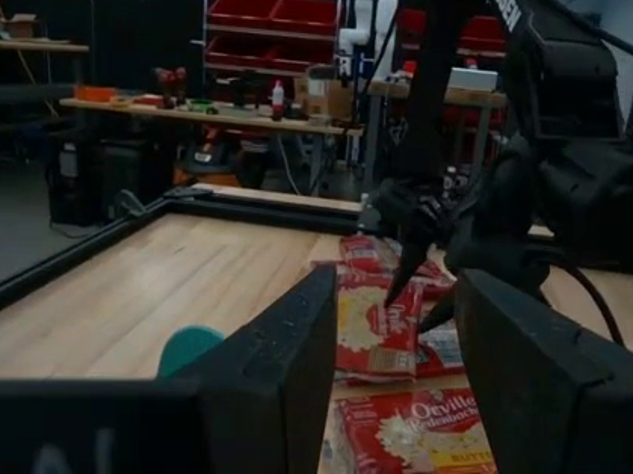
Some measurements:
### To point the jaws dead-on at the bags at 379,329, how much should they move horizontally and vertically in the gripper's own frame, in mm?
right 6 millimeters and down 192 millimeters

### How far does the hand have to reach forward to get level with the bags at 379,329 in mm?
269 millimeters

